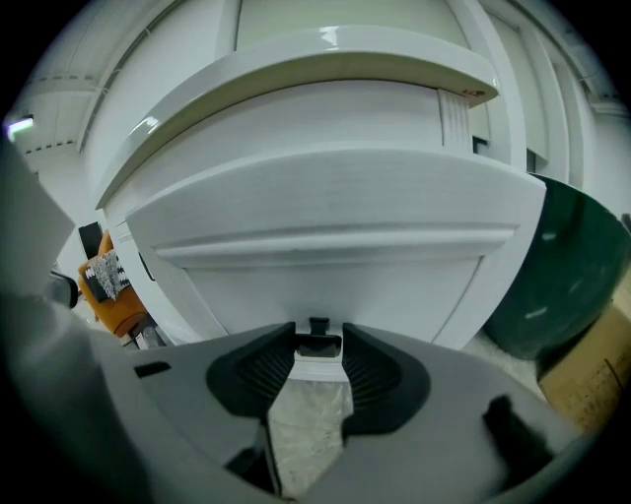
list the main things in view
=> white cabinet, green bin-like object, cardboard box, orange chair-like object, gripper
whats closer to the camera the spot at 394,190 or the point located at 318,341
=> spot at 394,190
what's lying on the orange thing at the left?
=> a black and white patterned cloth
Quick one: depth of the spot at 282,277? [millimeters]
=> 87
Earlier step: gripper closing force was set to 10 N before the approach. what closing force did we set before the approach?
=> 10 N
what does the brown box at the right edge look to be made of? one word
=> cardboard
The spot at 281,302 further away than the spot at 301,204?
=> yep
